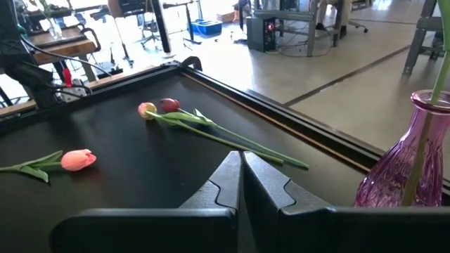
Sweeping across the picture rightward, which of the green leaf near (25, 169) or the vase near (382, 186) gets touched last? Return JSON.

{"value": "the vase"}

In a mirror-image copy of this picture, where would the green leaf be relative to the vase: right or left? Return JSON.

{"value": "right"}

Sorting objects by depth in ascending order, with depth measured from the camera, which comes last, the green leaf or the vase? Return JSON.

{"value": "the green leaf"}

